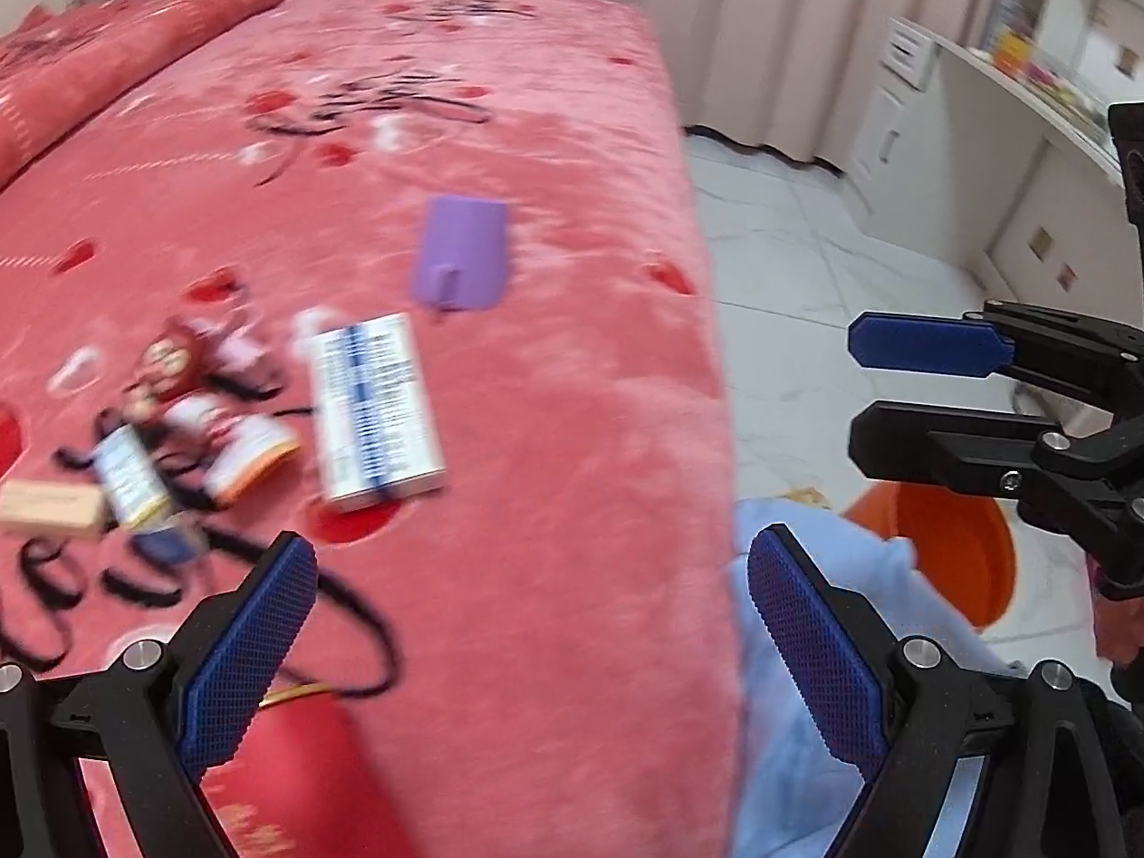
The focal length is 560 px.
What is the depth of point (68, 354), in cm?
31.9
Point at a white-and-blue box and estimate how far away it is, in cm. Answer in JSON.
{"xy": [376, 411], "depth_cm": 28.3}
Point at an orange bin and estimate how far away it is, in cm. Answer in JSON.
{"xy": [942, 549], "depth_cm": 55.7}
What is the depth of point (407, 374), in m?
0.297
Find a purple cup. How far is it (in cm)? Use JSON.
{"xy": [462, 253], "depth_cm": 35.2}
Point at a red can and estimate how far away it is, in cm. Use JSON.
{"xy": [315, 803], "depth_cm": 13.7}
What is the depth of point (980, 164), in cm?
121.6
